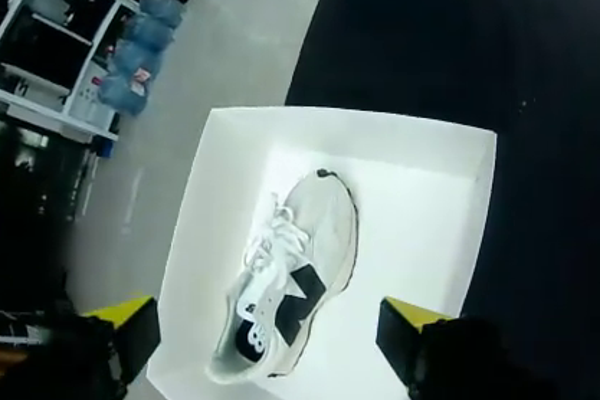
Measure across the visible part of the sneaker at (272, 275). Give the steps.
Physical span: about 11.0 cm
Edge pixels: (244, 258), (321, 306)
Span in pixels = sqrt((321 - 244)^2 + (306 - 258)^2) = 91 px
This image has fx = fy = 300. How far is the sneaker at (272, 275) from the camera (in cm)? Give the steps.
Distance = focal length * physical span / span in pixels = 300 * 11.0 / 91 = 36.3 cm
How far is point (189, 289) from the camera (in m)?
0.379
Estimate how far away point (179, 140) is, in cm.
188.7
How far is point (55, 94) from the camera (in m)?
1.964
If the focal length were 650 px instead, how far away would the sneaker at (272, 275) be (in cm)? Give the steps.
Distance = focal length * physical span / span in pixels = 650 * 11.0 / 91 = 78.6 cm
